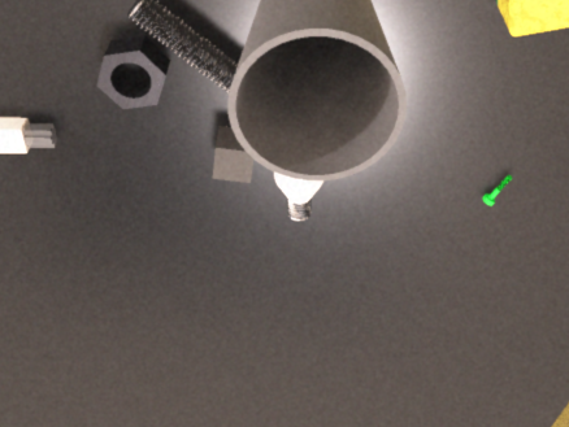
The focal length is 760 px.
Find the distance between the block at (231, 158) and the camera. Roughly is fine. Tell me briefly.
I'd say 416 mm.
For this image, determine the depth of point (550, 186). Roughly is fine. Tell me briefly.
Roughly 449 mm from the viewpoint.
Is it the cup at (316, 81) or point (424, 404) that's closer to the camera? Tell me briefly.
The cup at (316, 81) sits closer.
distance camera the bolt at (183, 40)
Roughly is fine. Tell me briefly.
Looks like 375 mm.
